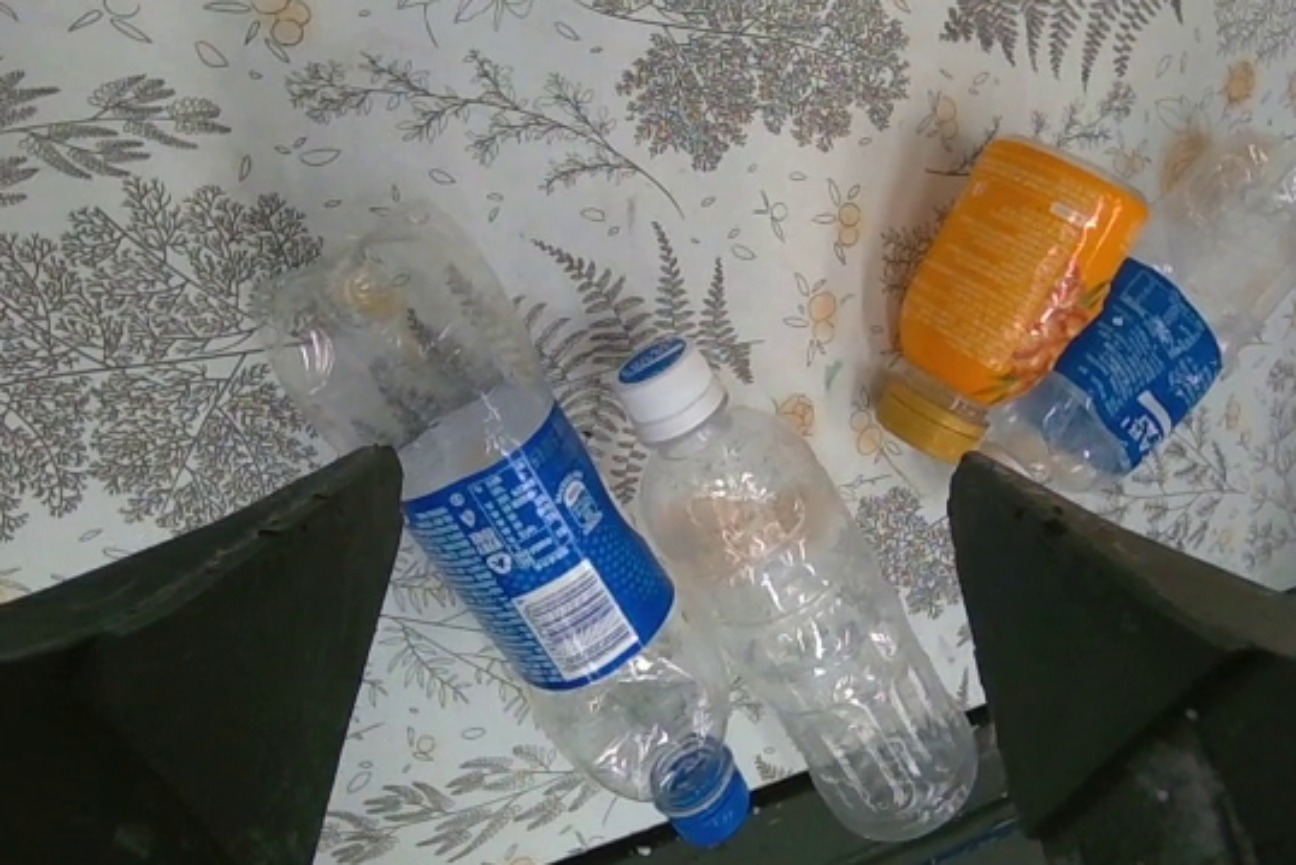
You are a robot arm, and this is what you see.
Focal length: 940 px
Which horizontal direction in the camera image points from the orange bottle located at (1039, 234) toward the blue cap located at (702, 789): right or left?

left

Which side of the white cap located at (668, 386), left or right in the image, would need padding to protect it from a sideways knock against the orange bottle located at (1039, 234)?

right

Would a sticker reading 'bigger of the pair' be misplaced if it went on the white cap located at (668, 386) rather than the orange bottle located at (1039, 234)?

yes

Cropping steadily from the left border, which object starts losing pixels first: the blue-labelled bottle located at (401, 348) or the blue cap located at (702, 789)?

the blue-labelled bottle

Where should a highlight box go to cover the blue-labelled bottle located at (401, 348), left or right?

left

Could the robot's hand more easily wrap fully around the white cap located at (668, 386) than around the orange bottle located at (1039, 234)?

yes

